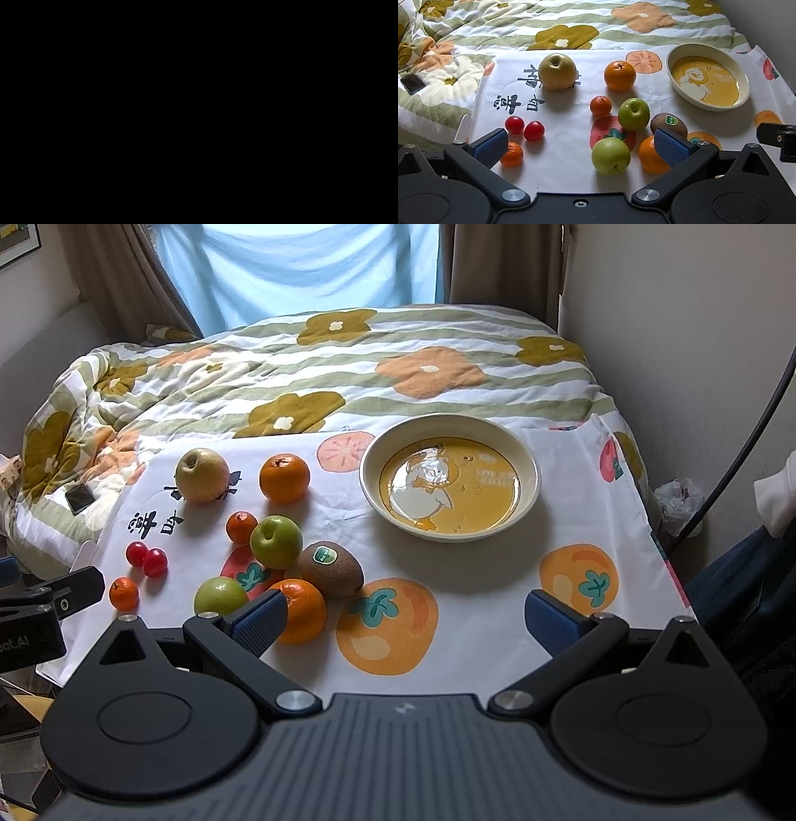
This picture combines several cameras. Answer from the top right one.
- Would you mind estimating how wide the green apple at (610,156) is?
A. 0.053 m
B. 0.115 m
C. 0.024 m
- A
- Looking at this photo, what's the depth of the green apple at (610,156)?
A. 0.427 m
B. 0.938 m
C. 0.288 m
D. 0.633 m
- C
